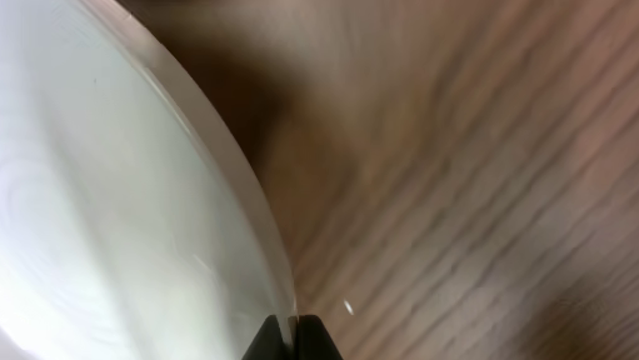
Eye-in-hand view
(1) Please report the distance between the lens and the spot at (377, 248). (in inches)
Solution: 6.9 in.
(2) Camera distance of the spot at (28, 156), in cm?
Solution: 12.8 cm.
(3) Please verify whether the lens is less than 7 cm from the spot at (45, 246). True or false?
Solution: False.
